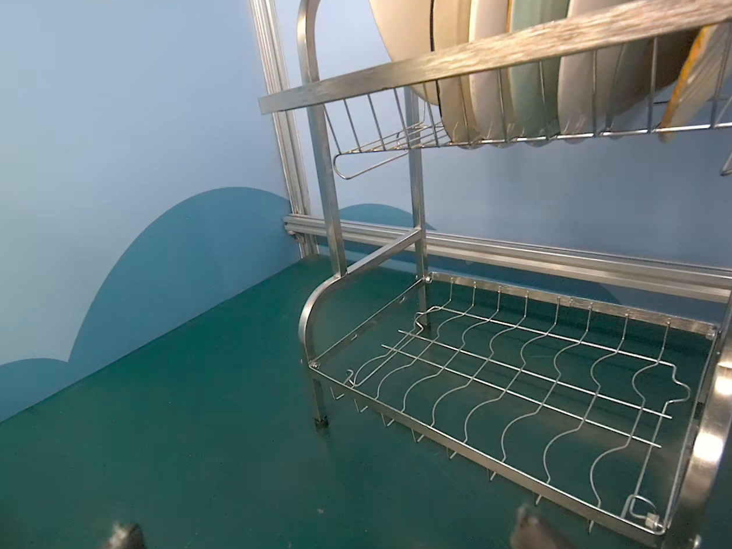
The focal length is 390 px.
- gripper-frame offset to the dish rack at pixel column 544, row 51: right by 9.7 cm / up by 11.0 cm / forward by 13.9 cm
